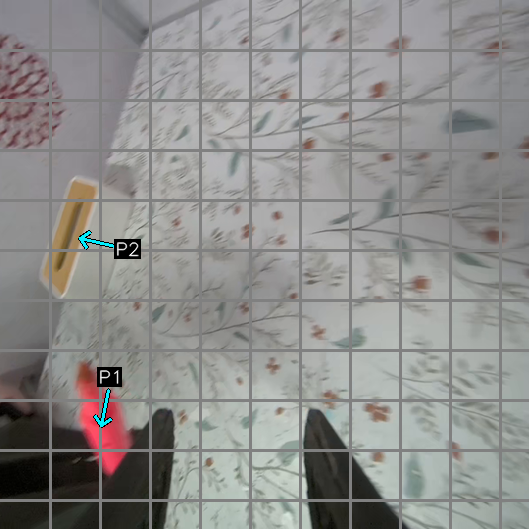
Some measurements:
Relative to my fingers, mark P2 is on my left.
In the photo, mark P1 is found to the left of the gripper.
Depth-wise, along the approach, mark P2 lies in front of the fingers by 36 cm.
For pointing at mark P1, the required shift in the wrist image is down.
